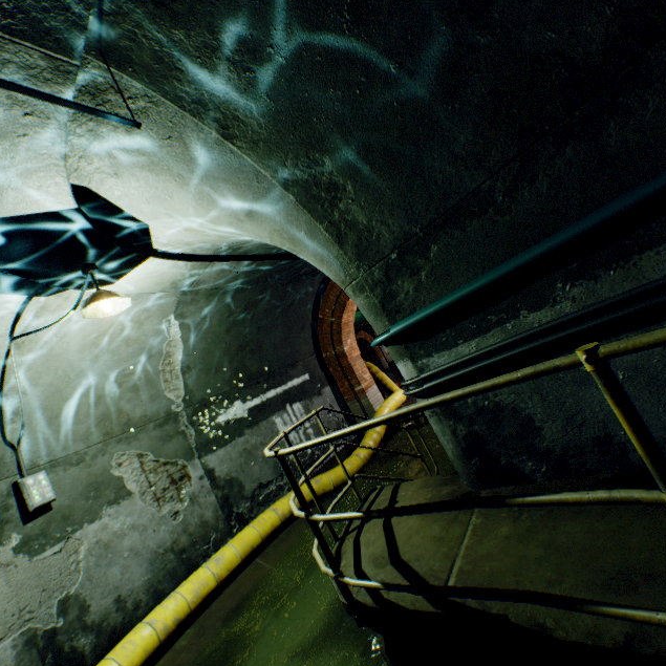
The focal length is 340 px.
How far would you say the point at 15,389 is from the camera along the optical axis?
158 inches

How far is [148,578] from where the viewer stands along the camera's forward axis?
478cm

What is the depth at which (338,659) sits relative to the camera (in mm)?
3357

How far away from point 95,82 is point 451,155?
2341 mm

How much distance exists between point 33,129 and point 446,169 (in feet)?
8.85

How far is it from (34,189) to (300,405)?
674 cm

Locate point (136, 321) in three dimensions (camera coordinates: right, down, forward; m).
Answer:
(-3.00, -0.18, 5.14)

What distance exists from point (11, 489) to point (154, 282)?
2934 mm

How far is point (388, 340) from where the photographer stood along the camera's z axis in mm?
3140

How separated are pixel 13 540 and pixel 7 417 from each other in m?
1.37

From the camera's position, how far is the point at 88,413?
4.89 meters

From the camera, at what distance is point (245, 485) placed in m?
6.53

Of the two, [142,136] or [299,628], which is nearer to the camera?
[142,136]

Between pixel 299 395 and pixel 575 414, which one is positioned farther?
pixel 299 395

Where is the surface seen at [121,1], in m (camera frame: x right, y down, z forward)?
(-1.13, -1.77, 1.80)

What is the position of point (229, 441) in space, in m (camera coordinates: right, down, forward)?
(-2.06, 2.15, 6.66)

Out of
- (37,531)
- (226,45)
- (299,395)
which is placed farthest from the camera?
(299,395)

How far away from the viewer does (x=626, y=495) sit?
3.75 feet

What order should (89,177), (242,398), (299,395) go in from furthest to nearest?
(299,395) > (242,398) > (89,177)

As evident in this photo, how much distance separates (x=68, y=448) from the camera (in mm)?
4625

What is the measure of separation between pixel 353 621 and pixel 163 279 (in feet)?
15.7

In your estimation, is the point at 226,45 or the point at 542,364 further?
the point at 226,45

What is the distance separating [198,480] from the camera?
594cm
